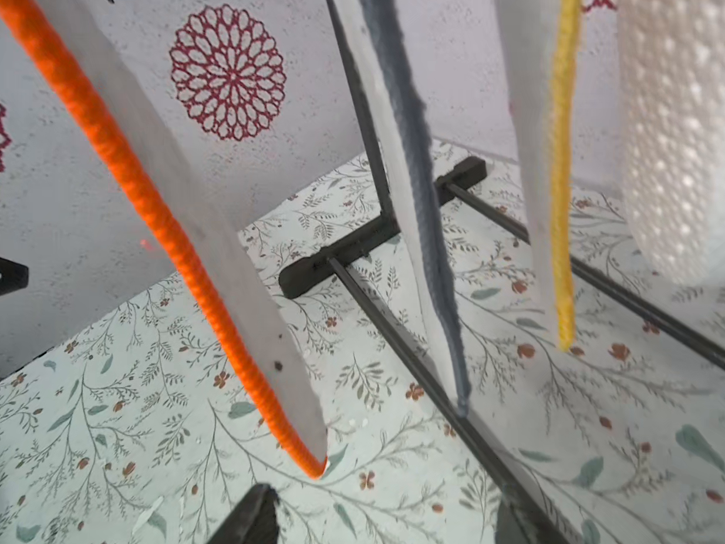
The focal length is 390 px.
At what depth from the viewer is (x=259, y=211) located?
2.388ft

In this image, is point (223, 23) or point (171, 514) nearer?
point (171, 514)

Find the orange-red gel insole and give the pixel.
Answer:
[130,182]

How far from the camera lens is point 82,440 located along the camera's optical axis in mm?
415

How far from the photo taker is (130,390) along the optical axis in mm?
446

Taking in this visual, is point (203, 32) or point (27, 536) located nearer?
point (27, 536)

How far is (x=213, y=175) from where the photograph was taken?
0.658 meters

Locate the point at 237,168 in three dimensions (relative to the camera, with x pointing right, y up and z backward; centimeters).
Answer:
(-20.6, 15.9, -67.6)

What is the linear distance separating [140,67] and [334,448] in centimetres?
52.4

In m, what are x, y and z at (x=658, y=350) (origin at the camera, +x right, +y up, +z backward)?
(0.249, -0.062, -0.314)

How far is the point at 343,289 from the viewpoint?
470 mm

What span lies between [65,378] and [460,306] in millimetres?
476

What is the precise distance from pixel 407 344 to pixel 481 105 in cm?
38.5

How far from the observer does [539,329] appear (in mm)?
359

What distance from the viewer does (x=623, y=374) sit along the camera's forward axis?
308 millimetres

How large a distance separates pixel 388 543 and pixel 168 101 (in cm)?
58.8

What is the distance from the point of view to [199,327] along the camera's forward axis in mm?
490

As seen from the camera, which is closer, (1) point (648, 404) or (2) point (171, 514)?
(1) point (648, 404)
